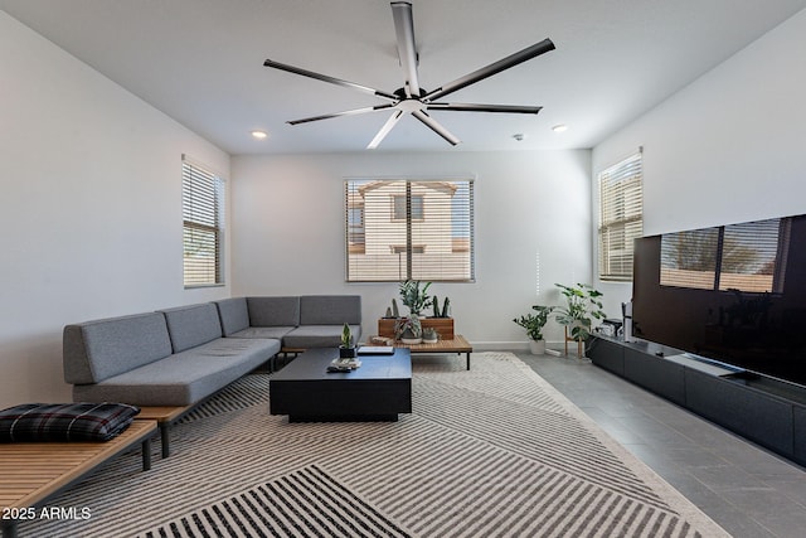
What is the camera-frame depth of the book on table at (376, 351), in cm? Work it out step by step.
Edge pixels: (357, 350), (394, 350)
Actual size parallel to the image plane ~ 37.3 cm
Size in pixels = 394 - 357 = 37 px
Focal length ~ 350 px
Depth = focal length * actual size / size in pixels = 350 * 37.3 / 37 = 352.8 cm
